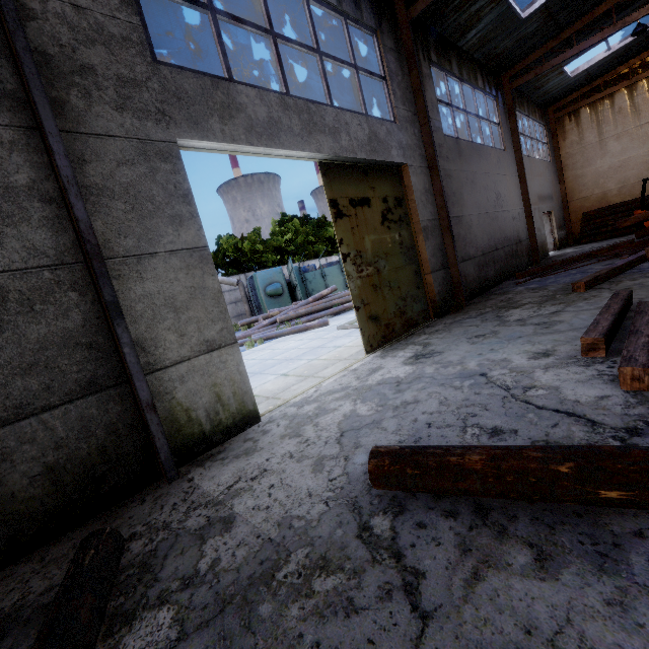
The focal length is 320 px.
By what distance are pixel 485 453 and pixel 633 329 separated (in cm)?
318

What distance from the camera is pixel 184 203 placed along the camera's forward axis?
13.5ft

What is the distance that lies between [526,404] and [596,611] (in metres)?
2.05

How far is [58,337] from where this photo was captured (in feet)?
10.4

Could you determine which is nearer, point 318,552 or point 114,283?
point 318,552

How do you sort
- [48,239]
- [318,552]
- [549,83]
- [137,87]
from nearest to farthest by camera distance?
[318,552] < [48,239] < [137,87] < [549,83]

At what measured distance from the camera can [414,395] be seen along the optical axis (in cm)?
412

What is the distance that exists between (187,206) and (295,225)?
25.8 metres

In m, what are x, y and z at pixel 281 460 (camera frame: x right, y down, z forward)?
(-0.45, 1.43, 3.40)

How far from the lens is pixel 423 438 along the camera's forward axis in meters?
3.12

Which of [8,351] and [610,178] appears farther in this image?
[610,178]

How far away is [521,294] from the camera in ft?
28.4

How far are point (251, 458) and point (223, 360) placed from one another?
4.41 feet

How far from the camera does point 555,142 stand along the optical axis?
18844 mm

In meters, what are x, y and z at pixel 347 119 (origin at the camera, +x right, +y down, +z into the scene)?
(0.45, -4.08, 6.44)

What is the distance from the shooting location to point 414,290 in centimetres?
800

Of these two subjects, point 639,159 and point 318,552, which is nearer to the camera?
point 318,552

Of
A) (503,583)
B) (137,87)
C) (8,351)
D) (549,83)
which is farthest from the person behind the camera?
(549,83)

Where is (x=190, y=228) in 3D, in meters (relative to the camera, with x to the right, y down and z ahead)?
(-1.72, -1.23, 4.15)

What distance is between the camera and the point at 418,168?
26.8ft

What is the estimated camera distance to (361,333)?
21.5 ft

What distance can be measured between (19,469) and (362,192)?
677 centimetres

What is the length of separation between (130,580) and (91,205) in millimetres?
3474
